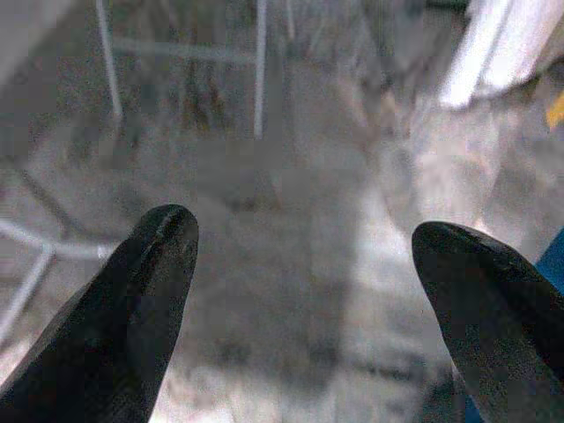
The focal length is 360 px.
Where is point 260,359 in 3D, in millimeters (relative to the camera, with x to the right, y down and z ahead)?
(-45, 278, 670)

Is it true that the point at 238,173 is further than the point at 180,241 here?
Yes

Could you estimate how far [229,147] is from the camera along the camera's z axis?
0.91 metres

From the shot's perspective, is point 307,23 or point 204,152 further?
point 307,23

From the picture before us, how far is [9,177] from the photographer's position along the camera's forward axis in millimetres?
893

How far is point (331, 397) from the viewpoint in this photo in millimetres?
632

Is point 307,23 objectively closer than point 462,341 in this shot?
No

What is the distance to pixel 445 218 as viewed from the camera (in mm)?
796

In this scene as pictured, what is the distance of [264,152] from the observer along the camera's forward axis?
896 mm

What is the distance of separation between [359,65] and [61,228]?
89.2cm

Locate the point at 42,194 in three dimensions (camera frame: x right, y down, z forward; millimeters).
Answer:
(-593, -46, 866)

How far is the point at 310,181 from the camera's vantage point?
85.5 centimetres

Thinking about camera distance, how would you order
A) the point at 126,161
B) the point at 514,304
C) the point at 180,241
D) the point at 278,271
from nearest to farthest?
1. the point at 514,304
2. the point at 180,241
3. the point at 278,271
4. the point at 126,161

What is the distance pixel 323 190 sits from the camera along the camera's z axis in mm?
842

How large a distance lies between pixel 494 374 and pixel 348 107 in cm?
94.7

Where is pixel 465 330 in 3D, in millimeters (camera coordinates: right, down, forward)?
(39, 25, 76)

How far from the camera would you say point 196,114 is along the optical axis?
3.172 feet

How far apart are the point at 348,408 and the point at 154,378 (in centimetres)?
64.8

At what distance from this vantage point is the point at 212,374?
0.66 m

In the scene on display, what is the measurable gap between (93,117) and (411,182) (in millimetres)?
863

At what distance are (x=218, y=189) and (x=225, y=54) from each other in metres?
0.32

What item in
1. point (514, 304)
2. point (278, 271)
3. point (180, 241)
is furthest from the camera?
point (278, 271)

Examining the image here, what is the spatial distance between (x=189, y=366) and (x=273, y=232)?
32.1 cm
